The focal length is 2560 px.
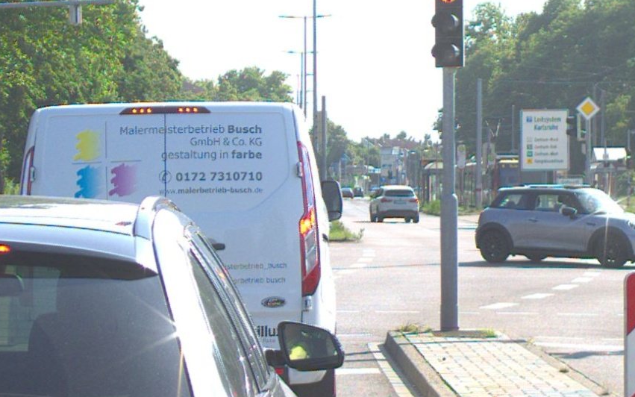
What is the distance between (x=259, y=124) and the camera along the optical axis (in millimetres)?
14772

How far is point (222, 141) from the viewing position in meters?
14.7

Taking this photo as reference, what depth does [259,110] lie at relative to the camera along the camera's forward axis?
14.8m

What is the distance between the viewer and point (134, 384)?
4711mm

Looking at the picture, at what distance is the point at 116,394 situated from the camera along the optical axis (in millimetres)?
4626

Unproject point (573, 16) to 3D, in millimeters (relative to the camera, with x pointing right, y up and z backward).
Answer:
(998, 707, -10017)

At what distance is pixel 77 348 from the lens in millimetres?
4705

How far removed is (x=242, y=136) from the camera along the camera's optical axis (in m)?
14.8

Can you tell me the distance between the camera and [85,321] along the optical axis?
466cm

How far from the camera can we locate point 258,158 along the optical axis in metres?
14.8
